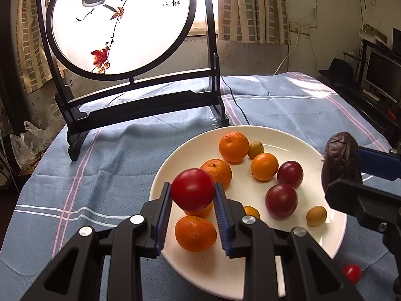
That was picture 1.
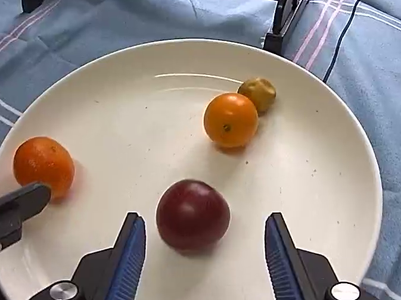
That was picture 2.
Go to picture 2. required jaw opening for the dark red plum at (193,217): 0.040 metres
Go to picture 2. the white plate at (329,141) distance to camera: 0.247 metres
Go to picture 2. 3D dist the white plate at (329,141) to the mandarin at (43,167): 0.192 metres
